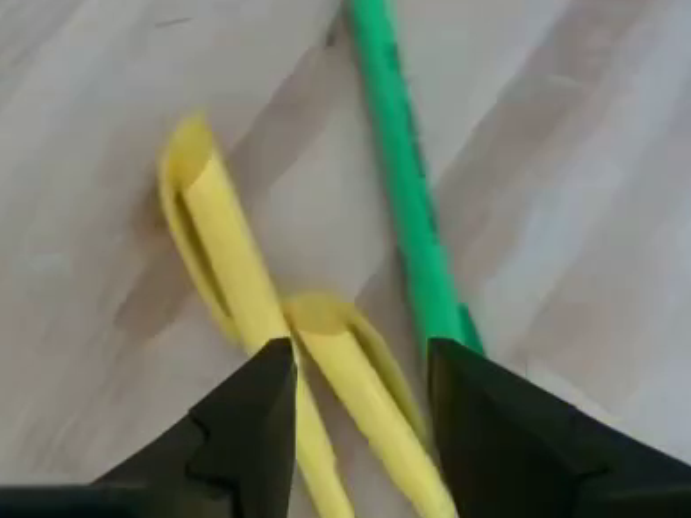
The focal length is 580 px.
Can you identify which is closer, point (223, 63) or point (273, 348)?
point (273, 348)

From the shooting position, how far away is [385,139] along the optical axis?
0.149 metres

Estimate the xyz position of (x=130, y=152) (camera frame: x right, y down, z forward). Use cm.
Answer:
(-5.2, -2.6, 13.5)

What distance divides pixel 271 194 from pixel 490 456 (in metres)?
0.090

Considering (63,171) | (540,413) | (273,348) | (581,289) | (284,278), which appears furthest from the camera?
(581,289)

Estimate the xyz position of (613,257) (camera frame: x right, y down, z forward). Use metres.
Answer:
(0.081, -0.001, 0.182)

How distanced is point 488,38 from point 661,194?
7.5cm

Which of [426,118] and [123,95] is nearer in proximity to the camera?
[123,95]

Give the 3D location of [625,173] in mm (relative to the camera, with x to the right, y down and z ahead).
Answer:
(84, -26, 179)

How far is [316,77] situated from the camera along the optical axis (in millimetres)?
147

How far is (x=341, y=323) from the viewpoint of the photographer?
0.149 metres

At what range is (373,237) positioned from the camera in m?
0.158

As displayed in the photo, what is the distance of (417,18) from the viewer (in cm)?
15.3

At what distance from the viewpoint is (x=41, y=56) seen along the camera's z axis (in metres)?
0.127

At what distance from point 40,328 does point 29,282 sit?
1.2cm

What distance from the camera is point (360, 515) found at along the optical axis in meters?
0.168

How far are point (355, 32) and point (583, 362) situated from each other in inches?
4.74

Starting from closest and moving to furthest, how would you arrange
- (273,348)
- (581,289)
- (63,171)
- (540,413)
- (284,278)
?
(540,413)
(273,348)
(63,171)
(284,278)
(581,289)

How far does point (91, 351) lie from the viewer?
0.456 ft

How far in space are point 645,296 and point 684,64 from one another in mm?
71

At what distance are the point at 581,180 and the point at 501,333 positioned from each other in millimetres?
51

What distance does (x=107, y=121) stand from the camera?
0.436 ft
